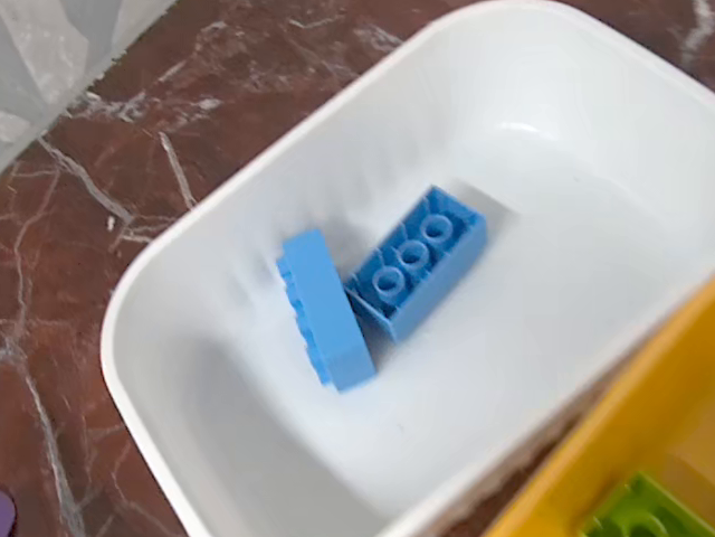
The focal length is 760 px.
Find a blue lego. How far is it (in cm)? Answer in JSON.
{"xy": [428, 254], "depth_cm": 34.0}
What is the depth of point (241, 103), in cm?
44.6
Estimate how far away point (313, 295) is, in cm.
32.9
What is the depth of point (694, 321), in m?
0.25
